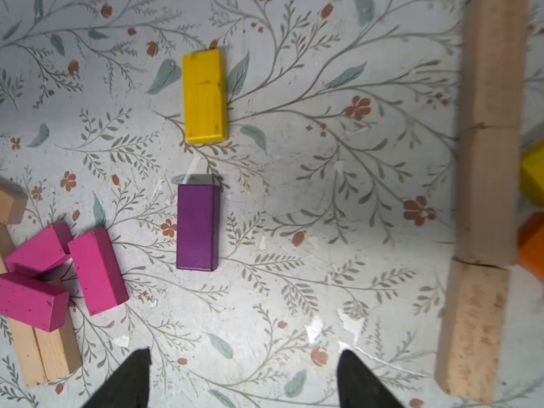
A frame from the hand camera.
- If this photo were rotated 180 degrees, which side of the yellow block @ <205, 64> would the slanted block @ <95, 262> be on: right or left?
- right
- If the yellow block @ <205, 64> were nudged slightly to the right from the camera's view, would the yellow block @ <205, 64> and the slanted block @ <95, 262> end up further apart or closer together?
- further apart
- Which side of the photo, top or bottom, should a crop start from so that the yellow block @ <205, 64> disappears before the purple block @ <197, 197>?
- top
